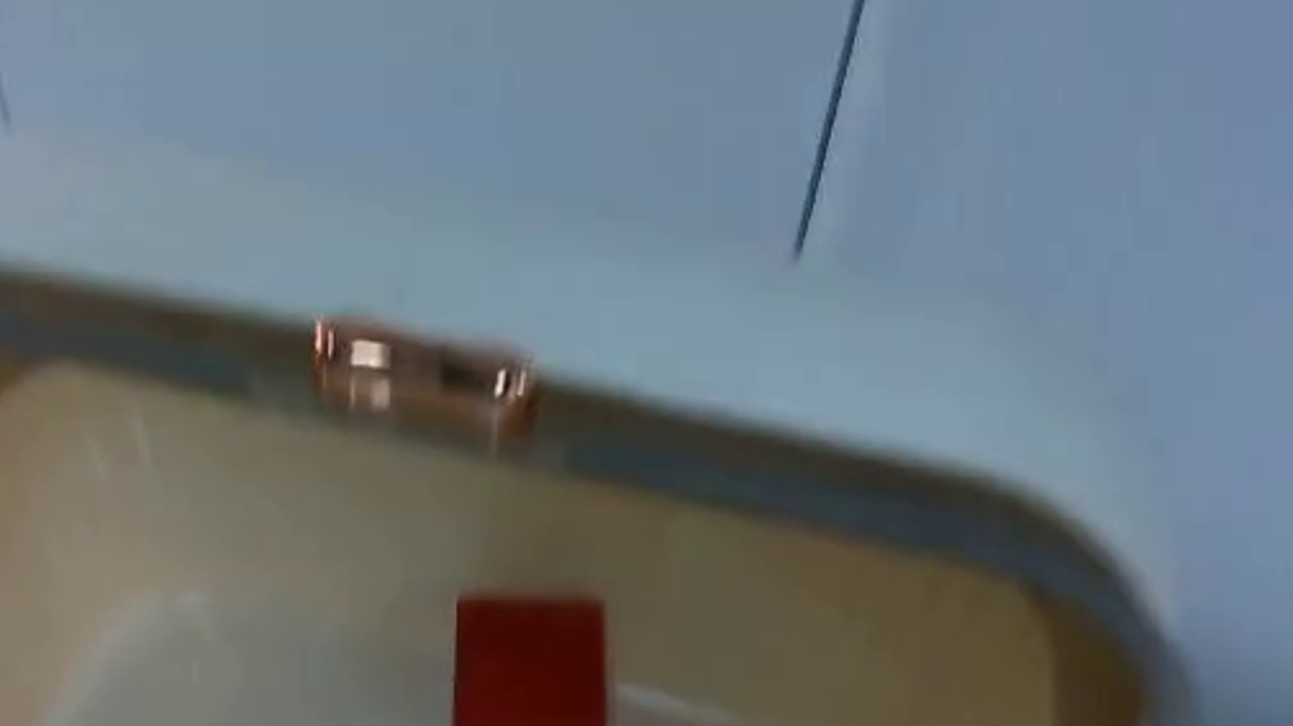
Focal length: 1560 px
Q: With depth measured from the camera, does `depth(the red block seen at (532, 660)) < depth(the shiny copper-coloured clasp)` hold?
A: no
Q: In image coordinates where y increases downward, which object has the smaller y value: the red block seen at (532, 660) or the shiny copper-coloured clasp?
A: the shiny copper-coloured clasp
